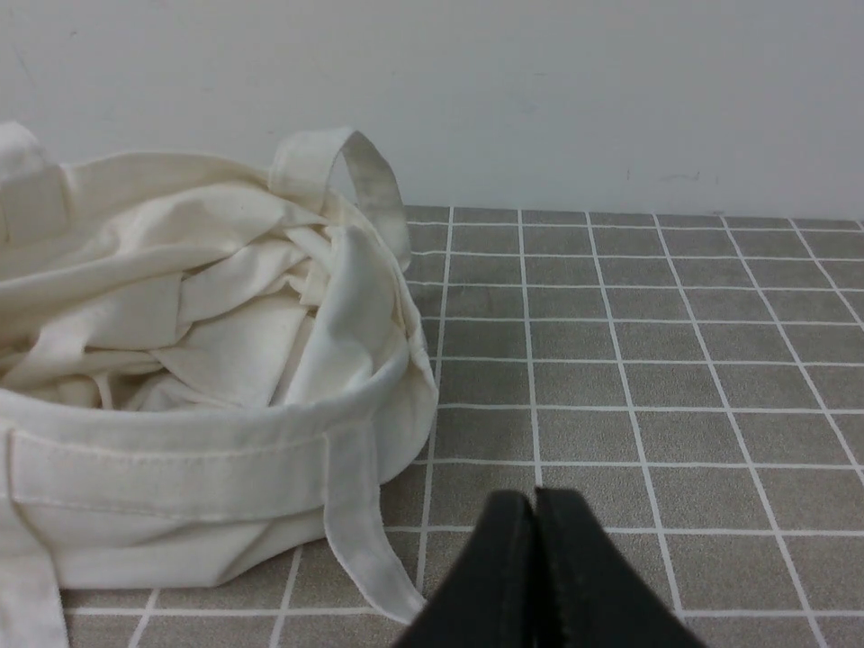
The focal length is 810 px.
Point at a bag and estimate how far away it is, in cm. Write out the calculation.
Pixel: (157, 360)
Edge pixels: (175, 154), (175, 587)
Size in pixels = 587 − 154 = 433 px
Physical size ≈ 18.1 cm
Depth = focal length × physical size ÷ size in pixels = 810 × 18.1 ÷ 433 = 33.9 cm
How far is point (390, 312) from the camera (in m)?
0.354
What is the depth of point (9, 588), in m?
0.280
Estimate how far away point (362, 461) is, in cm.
29.7
